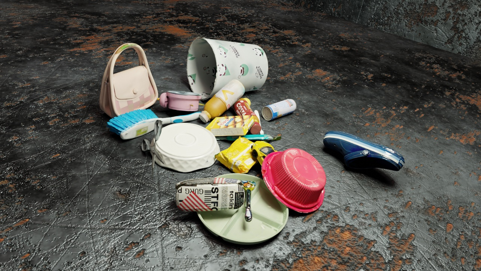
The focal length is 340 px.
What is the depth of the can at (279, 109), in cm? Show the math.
Endpoints: (262, 115), (295, 103)
True size ~ 13.2 cm
Apparent size = sqrt((295 - 262)**2 + (115 - 103)**2) = 35 px
Distance from the camera = focal length * true size / apparent size = 340 * 13.2 / 35 = 128.2 cm
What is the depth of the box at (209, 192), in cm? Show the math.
Endpoints: (175, 196), (244, 192)
True size ~ 16.5 cm
Apparent size = sqrt((244 - 175)**2 + (196 - 192)**2) = 69 px
Distance from the camera = focal length * true size / apparent size = 340 * 16.5 / 69 = 81.3 cm
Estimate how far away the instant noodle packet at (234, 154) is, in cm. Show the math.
Endpoints: (252, 142), (227, 168)
True size ~ 10.4 cm
Apparent size = sqrt((252 - 227)**2 + (168 - 142)**2) = 36 px
Distance from the camera = focal length * true size / apparent size = 340 * 10.4 / 36 = 98.2 cm
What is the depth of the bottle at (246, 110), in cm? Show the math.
Endpoints: (239, 98), (257, 134)
True size ~ 13.7 cm
Apparent size = sqrt((257 - 239)**2 + (134 - 98)**2) = 40 px
Distance from the camera = focal length * true size / apparent size = 340 * 13.7 / 40 = 116.5 cm
